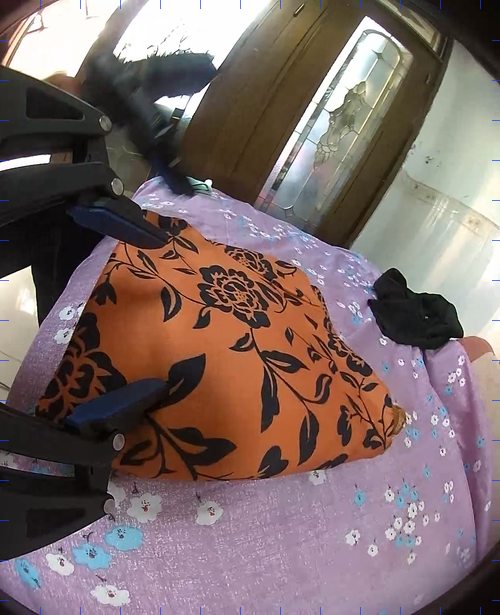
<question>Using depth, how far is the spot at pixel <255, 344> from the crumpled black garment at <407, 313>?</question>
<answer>47.0 centimetres.</answer>
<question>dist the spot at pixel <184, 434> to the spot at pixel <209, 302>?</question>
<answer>8.2 centimetres.</answer>
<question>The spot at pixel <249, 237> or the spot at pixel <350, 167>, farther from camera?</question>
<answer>The spot at pixel <350, 167>.</answer>
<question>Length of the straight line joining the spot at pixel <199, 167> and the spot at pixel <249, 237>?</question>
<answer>78.2 centimetres.</answer>
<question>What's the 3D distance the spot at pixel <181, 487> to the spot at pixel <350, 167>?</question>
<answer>128.5 centimetres.</answer>
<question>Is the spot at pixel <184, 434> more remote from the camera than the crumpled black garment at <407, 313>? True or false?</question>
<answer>False.</answer>
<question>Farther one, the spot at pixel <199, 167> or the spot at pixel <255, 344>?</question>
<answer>The spot at pixel <199, 167>.</answer>
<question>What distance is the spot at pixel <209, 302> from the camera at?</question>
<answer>15.1 centimetres.</answer>
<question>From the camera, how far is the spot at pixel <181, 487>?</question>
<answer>11.3 centimetres.</answer>
